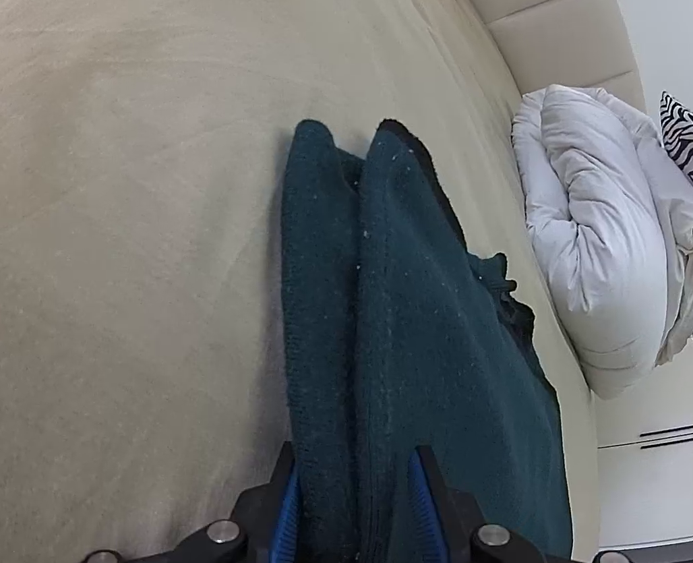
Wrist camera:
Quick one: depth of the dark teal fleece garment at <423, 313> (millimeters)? Looks like 166 millimeters.
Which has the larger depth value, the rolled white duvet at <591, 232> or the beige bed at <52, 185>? The rolled white duvet, by depth.
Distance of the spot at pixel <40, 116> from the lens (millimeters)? Close to 70 millimeters.
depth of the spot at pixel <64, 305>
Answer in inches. Around 2.7 inches.
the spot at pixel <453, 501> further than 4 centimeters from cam yes
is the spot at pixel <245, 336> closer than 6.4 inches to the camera yes
